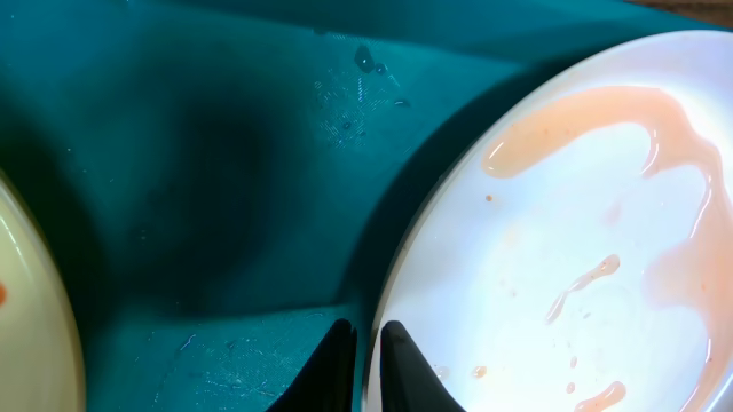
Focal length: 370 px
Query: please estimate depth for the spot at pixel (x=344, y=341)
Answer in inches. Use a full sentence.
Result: The scene depth at the spot at pixel (x=344, y=341) is 3.2 in.
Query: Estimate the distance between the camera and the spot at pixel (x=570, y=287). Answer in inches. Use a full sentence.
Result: In this image, the depth of the spot at pixel (x=570, y=287) is roughly 5.1 in.
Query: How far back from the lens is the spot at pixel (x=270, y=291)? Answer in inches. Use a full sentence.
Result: The distance between the lens and the spot at pixel (x=270, y=291) is 4.1 in.
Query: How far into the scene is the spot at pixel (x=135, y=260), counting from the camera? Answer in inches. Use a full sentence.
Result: Seen from the camera, the spot at pixel (x=135, y=260) lies at a depth of 3.6 in.
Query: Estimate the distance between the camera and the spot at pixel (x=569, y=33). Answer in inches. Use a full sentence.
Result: Relative to the camera, the spot at pixel (x=569, y=33) sits at a depth of 4.3 in.
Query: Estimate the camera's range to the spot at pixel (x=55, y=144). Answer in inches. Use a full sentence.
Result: The depth of the spot at pixel (x=55, y=144) is 3.3 in.
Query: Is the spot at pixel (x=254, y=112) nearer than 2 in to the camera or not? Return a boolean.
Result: false
